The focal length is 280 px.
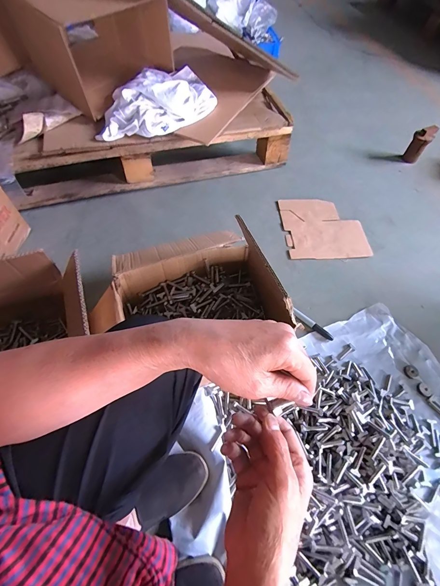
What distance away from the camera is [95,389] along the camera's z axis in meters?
0.231

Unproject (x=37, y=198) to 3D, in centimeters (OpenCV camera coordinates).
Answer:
(-60.5, -31.3, 94.3)

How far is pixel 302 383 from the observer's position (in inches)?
9.47

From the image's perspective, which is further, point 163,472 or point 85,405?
point 163,472

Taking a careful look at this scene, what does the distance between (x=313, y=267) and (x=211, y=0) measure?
187.4cm

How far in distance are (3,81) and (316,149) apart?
1.195 metres

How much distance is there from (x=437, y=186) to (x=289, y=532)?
4.221 feet

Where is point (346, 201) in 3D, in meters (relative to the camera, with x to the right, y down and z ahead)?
(0.467, -0.340, 1.051)

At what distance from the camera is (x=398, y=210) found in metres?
0.972

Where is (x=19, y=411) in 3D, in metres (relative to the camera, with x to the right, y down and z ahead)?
(-0.157, 0.093, 0.222)

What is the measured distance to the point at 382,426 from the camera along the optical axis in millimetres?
569

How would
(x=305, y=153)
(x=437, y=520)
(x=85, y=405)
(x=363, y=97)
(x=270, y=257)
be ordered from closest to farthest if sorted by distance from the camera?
1. (x=85, y=405)
2. (x=437, y=520)
3. (x=270, y=257)
4. (x=305, y=153)
5. (x=363, y=97)

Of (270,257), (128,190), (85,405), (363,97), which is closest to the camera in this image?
(85,405)

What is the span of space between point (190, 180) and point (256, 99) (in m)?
0.367

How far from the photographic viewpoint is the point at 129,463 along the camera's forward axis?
11.26 inches

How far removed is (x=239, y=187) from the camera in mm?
1023

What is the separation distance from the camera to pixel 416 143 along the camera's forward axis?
1089 millimetres

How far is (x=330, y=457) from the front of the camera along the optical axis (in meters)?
0.555

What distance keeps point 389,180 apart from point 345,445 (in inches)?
39.50

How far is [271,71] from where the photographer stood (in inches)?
43.72

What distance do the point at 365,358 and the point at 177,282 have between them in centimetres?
50.6

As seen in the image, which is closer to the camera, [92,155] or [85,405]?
[85,405]

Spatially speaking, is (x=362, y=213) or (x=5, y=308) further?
(x=362, y=213)
